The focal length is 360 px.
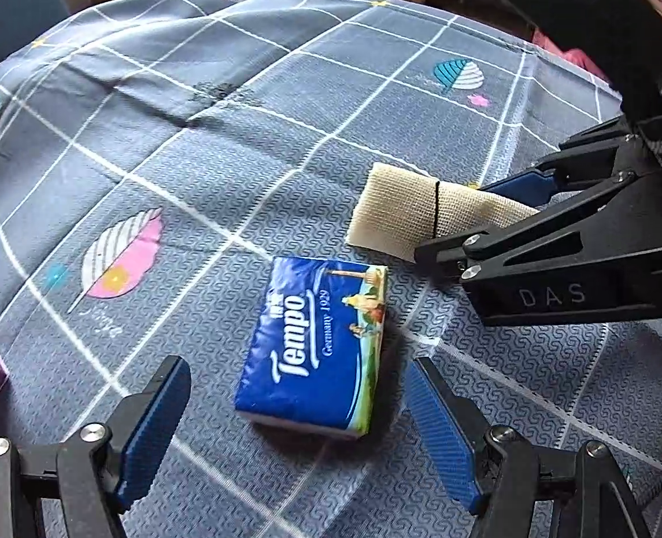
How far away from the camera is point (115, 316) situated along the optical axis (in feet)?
0.548

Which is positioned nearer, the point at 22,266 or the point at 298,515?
the point at 298,515

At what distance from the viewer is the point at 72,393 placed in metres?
0.143

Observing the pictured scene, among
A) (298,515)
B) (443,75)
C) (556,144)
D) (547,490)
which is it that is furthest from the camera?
(443,75)

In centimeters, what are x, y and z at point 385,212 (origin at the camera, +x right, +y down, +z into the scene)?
(2.7, -2.7, 16.9)

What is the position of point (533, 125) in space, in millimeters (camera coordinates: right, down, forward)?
(178, -121, 252)

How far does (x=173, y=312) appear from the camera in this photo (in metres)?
0.170

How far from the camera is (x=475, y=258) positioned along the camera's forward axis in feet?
0.382

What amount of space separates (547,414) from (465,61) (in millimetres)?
333

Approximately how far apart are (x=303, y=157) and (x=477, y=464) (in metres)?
0.202

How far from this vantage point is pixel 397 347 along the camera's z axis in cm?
16.0

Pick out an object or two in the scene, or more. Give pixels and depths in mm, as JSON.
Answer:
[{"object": "tissue pack", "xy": [320, 358], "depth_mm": 133}]

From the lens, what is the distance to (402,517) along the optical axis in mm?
121

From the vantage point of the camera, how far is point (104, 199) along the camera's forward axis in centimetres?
20.8

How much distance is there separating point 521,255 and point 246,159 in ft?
0.609

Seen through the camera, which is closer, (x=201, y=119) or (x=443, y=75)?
(x=201, y=119)

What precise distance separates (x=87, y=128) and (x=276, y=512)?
32.8 centimetres

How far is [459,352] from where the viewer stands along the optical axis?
15.7 cm
